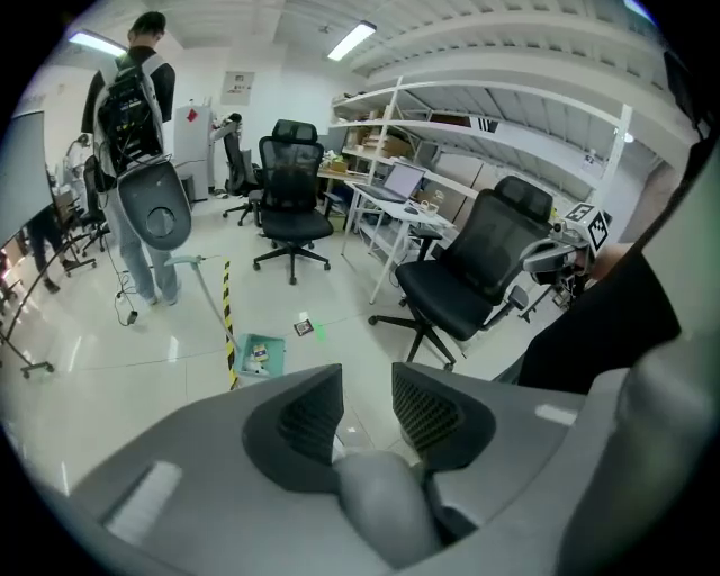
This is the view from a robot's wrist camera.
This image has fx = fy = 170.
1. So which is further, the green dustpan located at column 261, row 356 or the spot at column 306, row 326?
The spot at column 306, row 326.
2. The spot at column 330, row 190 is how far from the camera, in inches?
105.4 in.
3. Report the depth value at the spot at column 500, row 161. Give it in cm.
109.3 cm.
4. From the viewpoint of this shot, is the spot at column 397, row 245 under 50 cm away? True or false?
False.
